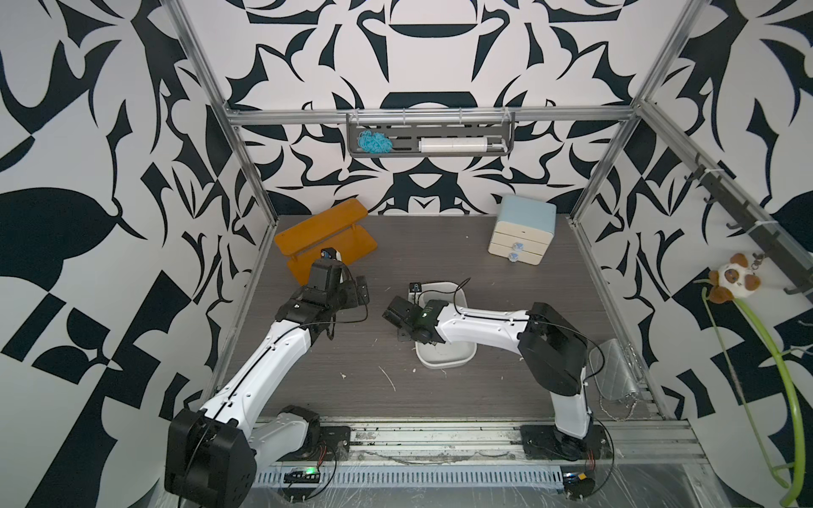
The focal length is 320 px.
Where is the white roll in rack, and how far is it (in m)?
(425, 144), 0.917 m
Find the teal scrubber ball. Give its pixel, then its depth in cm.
(369, 140), 92.1 cm
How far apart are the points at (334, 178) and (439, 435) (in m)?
0.850
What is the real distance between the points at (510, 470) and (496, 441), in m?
0.061
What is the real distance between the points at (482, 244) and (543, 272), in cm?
22.0
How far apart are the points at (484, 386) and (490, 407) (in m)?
0.051
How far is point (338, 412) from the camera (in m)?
0.808
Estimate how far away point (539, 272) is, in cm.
106.7
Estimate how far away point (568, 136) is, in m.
1.019
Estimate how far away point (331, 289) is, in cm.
63.7
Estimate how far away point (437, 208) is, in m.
1.237
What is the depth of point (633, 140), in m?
0.993
